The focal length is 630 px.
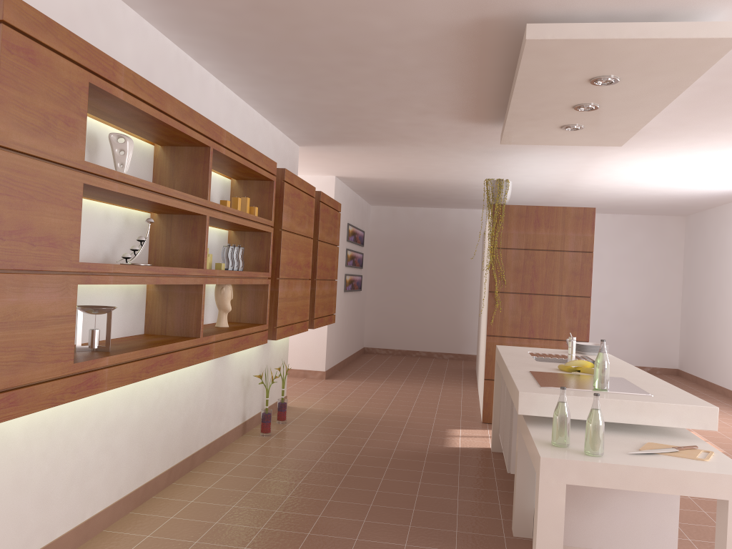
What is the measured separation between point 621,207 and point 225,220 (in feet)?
24.6

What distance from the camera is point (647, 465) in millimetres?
2272

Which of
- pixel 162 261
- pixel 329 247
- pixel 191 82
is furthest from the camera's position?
pixel 329 247

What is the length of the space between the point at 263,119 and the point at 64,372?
131 inches

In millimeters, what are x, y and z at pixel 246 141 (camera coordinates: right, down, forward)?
(-879, -979, 4682)

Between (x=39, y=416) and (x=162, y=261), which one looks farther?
(x=162, y=261)

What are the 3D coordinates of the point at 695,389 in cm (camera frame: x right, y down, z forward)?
(442, 155, 850)

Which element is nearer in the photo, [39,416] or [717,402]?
[39,416]

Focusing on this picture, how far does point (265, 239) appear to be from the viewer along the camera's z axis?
4179mm

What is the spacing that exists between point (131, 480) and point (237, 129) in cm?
243

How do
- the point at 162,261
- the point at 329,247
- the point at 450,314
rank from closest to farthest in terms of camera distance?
the point at 162,261
the point at 329,247
the point at 450,314

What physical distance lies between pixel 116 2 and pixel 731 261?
7918 millimetres

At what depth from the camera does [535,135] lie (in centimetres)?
458

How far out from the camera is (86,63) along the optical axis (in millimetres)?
2107

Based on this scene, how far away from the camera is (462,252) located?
34.4 ft

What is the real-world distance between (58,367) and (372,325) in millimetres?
8764

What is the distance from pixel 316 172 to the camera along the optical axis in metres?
7.59

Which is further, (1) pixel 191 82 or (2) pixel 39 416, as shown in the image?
(1) pixel 191 82

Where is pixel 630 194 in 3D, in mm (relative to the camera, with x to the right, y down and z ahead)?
(3335, -1013, 7983)

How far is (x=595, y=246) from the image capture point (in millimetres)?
10167

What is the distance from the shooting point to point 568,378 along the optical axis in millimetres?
3257

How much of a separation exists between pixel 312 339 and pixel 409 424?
2504mm

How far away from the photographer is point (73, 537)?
2784 millimetres
